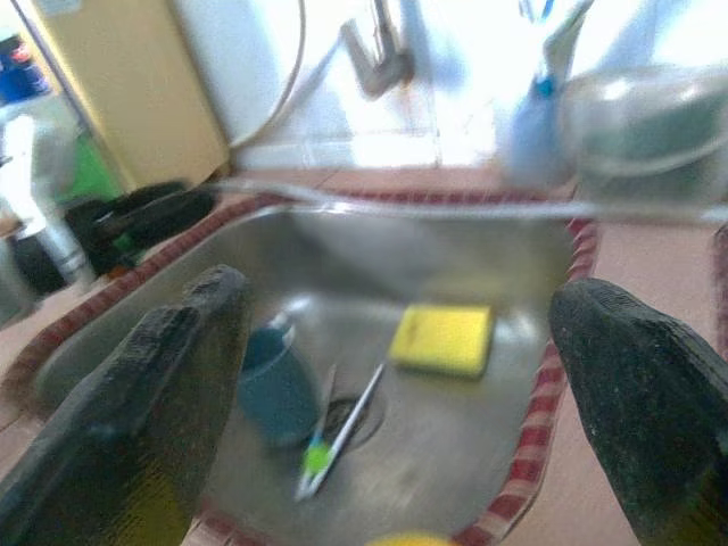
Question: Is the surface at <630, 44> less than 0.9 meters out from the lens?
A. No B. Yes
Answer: B. Yes

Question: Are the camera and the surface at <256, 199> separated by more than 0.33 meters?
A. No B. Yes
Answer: B. Yes

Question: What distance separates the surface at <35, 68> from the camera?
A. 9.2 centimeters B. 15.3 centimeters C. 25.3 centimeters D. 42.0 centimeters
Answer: D. 42.0 centimeters

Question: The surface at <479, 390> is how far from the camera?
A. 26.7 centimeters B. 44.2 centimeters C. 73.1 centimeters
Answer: B. 44.2 centimeters

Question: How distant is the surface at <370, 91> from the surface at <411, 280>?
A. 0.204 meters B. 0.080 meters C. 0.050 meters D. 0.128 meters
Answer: A. 0.204 meters

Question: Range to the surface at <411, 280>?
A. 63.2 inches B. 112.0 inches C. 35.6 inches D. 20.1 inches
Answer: D. 20.1 inches

